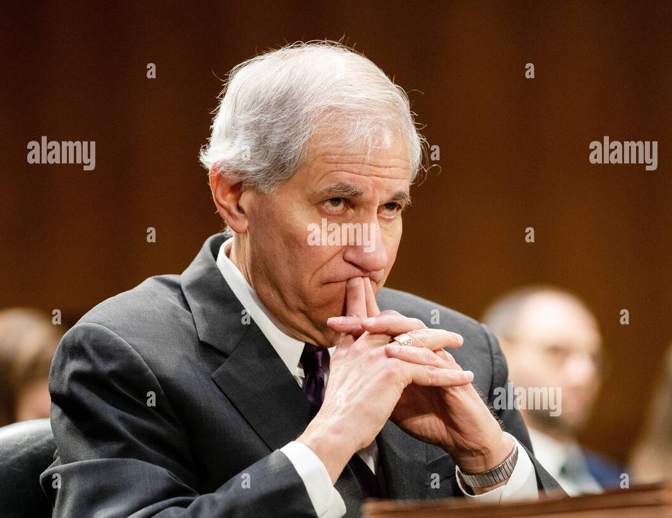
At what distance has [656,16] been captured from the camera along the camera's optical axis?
4.33 m

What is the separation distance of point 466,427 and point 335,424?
0.34m

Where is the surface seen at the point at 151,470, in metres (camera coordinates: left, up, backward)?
(0.35, -0.39, -1.75)

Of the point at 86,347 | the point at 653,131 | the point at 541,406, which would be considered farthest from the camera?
the point at 653,131

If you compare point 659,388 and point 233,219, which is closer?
point 233,219

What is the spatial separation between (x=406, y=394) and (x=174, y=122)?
2.42 meters

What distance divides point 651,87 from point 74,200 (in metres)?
2.65

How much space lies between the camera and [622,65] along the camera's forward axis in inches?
172

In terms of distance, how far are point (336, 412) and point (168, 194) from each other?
249cm

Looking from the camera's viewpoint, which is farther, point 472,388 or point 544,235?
point 544,235

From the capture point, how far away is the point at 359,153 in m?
2.02

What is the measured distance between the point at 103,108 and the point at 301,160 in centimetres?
215

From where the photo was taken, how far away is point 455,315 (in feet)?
8.21

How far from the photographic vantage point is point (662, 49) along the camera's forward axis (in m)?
4.35

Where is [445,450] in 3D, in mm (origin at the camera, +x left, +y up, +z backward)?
(-241, -424, -2070)

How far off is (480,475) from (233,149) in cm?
92

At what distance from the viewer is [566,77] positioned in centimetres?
439

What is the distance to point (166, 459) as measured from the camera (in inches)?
72.4

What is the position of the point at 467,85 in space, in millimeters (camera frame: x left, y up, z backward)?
(-615, 813, -4400)

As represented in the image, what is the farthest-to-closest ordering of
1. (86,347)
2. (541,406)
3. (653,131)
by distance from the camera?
(653,131), (541,406), (86,347)

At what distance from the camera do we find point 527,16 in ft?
14.1

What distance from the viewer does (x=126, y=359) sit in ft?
6.17
